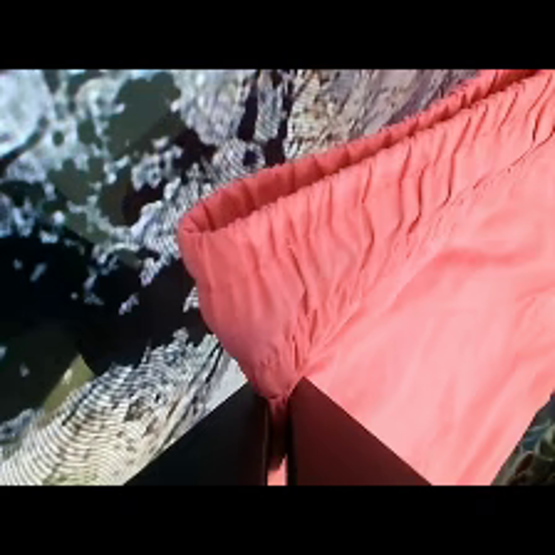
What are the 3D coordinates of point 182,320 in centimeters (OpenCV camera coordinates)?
(-1.6, 0.7, 12.4)

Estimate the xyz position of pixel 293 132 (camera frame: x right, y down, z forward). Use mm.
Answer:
(7, -32, 123)

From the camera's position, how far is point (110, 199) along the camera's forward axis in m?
0.10

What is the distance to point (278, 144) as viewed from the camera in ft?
0.40

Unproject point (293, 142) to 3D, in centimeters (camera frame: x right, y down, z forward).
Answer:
(0.7, -3.0, 12.4)

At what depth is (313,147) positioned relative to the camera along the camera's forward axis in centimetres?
12.9

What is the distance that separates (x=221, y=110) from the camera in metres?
0.11

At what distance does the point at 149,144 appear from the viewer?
10.0 centimetres

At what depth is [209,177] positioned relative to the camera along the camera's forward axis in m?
0.11

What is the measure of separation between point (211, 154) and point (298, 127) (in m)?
0.02

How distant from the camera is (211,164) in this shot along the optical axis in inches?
4.35

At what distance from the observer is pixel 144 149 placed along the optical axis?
9.9 cm

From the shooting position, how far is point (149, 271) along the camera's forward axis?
113 mm
